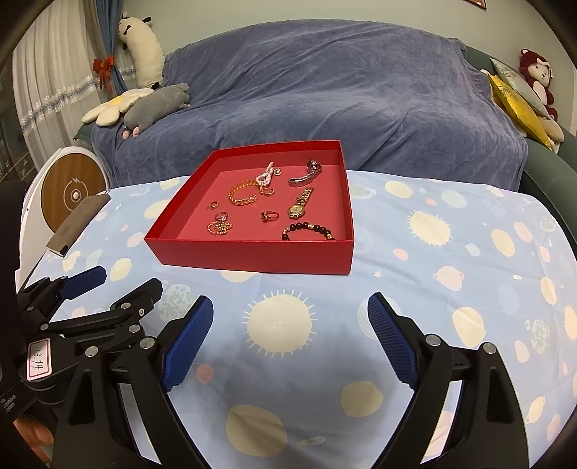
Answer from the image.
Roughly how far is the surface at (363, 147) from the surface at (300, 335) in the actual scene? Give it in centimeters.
69.4 cm.
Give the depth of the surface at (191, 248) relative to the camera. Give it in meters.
0.226 m.
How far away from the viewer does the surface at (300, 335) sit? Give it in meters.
0.185 m.
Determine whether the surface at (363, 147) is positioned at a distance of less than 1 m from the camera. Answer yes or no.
Yes.
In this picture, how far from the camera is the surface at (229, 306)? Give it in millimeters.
213 mm.
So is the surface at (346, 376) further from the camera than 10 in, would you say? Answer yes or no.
No.
